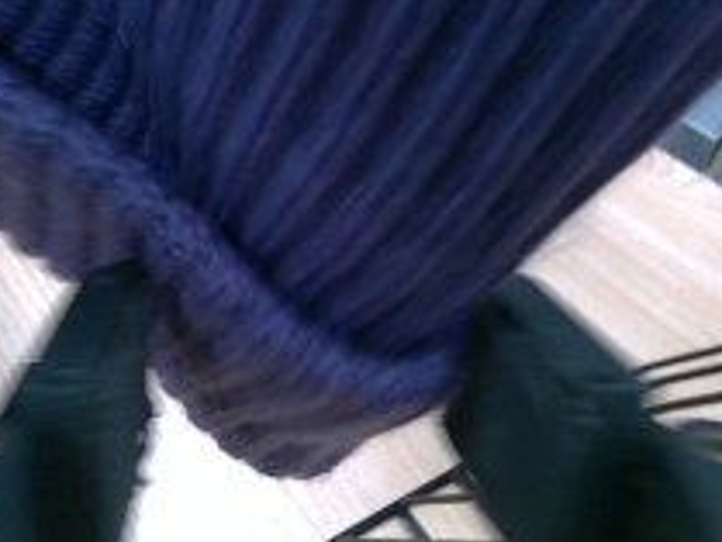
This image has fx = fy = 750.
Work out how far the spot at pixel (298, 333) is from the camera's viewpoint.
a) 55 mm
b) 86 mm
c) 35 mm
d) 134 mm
b) 86 mm
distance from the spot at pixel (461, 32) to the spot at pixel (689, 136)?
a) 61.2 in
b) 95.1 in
a) 61.2 in
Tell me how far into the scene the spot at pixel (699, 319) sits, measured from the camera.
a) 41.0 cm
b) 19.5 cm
a) 41.0 cm
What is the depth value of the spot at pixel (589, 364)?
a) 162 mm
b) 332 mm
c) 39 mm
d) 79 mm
d) 79 mm
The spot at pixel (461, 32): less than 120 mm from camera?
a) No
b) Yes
b) Yes
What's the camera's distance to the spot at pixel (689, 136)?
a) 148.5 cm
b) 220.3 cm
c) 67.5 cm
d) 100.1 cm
a) 148.5 cm
